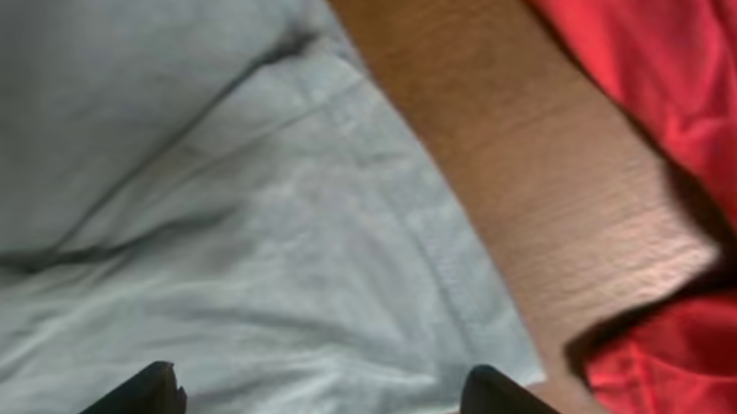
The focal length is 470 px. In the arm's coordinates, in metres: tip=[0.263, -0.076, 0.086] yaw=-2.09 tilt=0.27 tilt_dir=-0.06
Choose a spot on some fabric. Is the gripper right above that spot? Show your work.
Fabric: at (141, 153)
Going straight down, the gripper lands at: (350, 258)
Error right in the picture: about -0.086 m
Error up in the picture: about 0.041 m
Picture right, in the arm's axes = (cos(yaw), sin(yaw)) = (cos(-2.09), sin(-2.09)) = (-0.496, -0.868)
Picture up, in the arm's axes = (-sin(yaw), cos(yaw)) = (0.868, -0.496)
Move = error right * picture right + error up * picture up = -0.086 * (-0.496, -0.868) + 0.041 * (0.868, -0.496) = (0.078, 0.054) m
Target = tip + move = (0.263, -0.076) + (0.078, 0.054) = (0.341, -0.022) m
Length of the move = sqrt(0.078^2 + 0.054^2) = 0.095 m
Lined up (within 0.02 m)? 0.095 >= 0.02, so no
